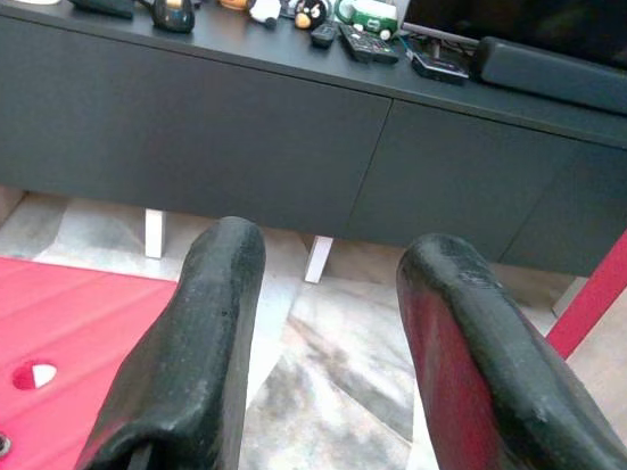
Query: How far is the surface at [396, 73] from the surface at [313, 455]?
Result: About 72.5cm apart.
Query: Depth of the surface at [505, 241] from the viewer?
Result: Depth: 103.7cm.
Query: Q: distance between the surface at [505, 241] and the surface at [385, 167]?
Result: About 34.7cm.
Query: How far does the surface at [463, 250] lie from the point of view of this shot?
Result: Around 8.9cm.
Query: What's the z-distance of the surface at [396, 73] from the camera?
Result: Roughly 87.6cm from the viewpoint.
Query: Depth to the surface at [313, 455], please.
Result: Estimated at 85.2cm.
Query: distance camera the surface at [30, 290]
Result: 44.2cm.
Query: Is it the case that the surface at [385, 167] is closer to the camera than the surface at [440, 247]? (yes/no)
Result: no
